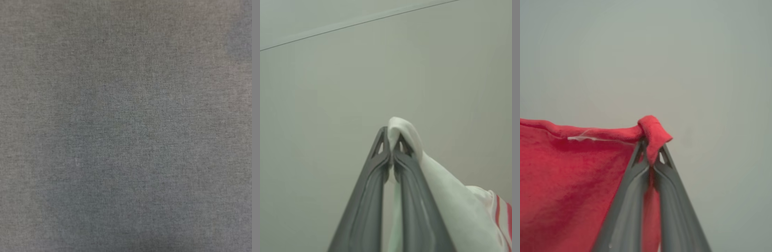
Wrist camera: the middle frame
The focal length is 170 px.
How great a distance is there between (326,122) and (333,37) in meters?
0.223

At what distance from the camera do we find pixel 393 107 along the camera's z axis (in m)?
0.372

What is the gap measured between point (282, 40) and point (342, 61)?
18.5 centimetres

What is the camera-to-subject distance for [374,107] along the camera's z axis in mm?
371

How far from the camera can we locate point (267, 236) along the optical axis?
0.320 metres

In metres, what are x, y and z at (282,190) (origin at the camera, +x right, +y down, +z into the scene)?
(-0.205, 0.128, 0.336)

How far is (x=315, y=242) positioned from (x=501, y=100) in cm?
50.8

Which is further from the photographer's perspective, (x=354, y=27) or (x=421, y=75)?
(x=354, y=27)

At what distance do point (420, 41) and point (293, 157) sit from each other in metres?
0.393

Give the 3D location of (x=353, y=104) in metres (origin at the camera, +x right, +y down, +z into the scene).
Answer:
(-0.072, -0.047, 0.372)

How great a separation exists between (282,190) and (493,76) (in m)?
0.543

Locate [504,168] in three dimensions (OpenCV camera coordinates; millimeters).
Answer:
(298, 107, 427)

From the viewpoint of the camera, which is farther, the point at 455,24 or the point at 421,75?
the point at 455,24

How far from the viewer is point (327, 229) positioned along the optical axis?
0.326 m

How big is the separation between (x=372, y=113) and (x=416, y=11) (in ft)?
1.040

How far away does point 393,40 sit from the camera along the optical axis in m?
0.410

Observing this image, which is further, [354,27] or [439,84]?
[354,27]

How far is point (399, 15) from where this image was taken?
442 mm

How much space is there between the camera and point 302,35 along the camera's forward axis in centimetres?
42.7

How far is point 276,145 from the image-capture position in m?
0.352

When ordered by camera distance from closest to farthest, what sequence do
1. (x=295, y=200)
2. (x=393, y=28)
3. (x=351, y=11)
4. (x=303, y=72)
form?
(x=295, y=200) → (x=303, y=72) → (x=393, y=28) → (x=351, y=11)

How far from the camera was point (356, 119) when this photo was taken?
1.201ft

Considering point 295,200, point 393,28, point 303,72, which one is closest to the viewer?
point 295,200
